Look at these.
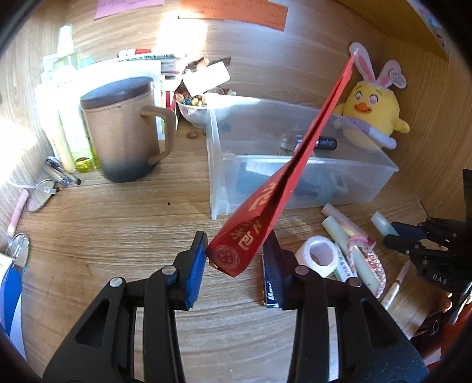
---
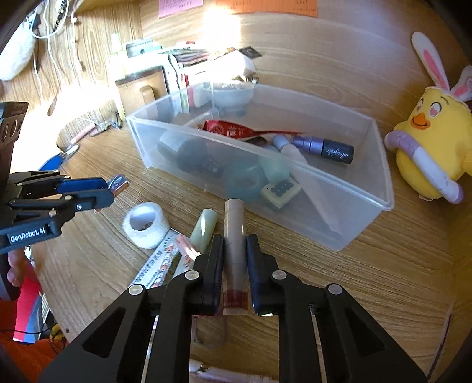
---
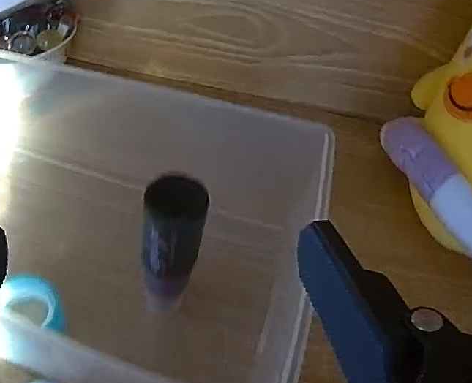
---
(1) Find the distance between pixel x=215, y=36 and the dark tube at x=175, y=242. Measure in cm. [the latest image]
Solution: 22.7
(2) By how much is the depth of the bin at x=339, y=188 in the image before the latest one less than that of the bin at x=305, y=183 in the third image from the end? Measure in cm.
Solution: 7.4
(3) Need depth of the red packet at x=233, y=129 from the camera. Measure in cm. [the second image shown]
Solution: 20.2
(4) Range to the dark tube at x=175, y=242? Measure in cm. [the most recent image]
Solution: 18.0
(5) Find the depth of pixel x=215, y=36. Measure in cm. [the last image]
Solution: 35.3
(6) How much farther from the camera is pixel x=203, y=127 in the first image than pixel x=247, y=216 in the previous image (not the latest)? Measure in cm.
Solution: 12.5
